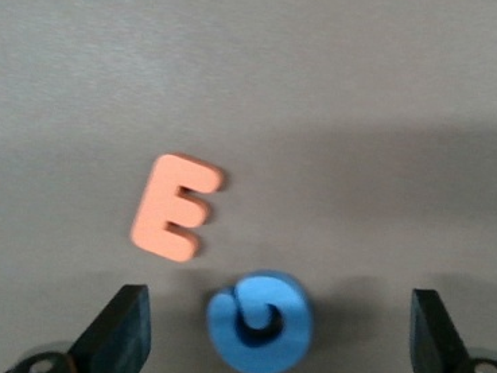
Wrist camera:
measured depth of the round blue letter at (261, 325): 16.4 cm
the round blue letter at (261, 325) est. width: 3.3 cm
